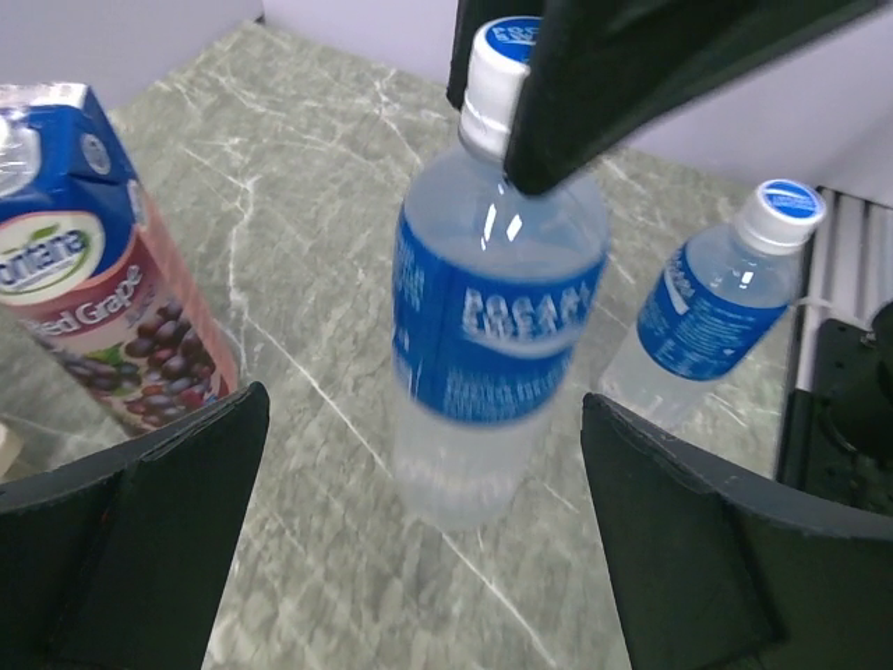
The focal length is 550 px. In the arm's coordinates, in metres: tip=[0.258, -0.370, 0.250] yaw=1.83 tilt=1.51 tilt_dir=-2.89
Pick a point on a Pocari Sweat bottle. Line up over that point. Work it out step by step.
Pocari Sweat bottle: at (497, 265)
Where the gripper would land: (416, 588)
Error right in the image ≈ 0.017 m
Error up in the image ≈ 0.021 m
Image right, in the arm's axes = (cos(yaw), sin(yaw)) = (cos(1.83), sin(1.83)) = (-0.256, 0.967)
Image up, in the arm's axes = (-sin(yaw), cos(yaw)) = (-0.967, -0.256)
Move = error right * image right + error up * image up = 0.017 * (-0.256, 0.967) + 0.021 * (-0.967, -0.256) = (-0.025, 0.011) m
Target = tip + move = (0.258, -0.370) + (-0.025, 0.011) = (0.233, -0.359) m
Length of the move = sqrt((-0.025)^2 + 0.011^2) = 0.027 m
Lined up before the move (within 0.02 m)? 0.027 >= 0.02, so no
